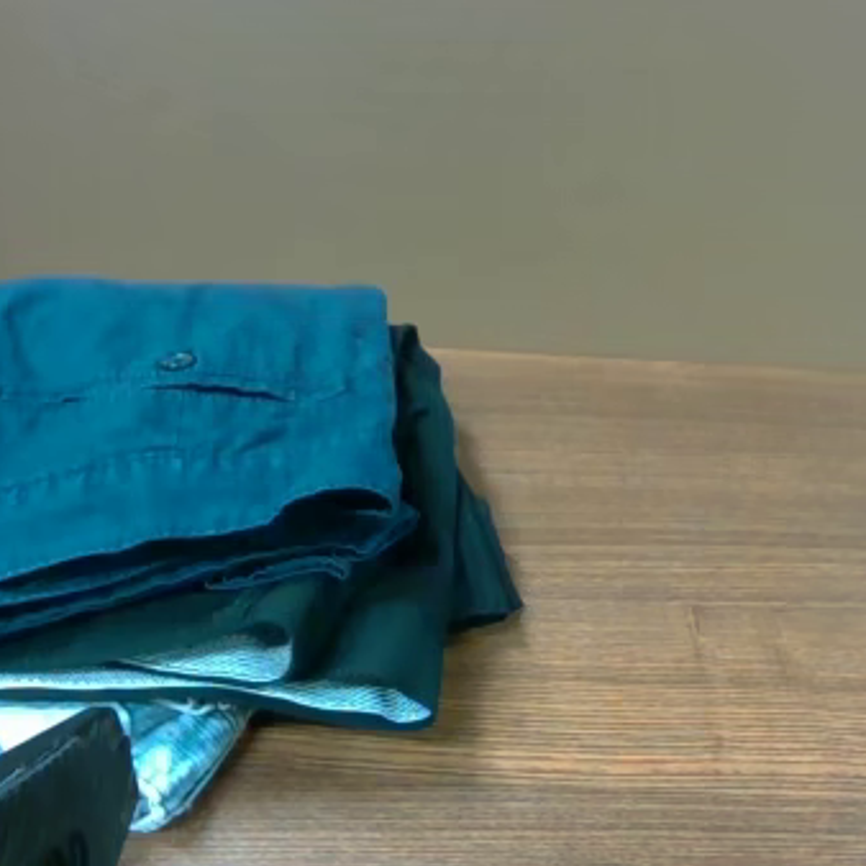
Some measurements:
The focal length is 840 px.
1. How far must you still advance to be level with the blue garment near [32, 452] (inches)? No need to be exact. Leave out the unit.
8
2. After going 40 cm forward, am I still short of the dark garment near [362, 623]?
Nope.
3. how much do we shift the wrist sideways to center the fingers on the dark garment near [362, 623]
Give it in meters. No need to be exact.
left: 0.06
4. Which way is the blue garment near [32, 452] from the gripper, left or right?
left
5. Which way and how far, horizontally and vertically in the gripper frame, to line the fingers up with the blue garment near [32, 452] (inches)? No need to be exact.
left: 7; down: 2
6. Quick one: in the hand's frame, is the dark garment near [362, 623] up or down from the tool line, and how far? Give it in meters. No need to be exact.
down: 0.11
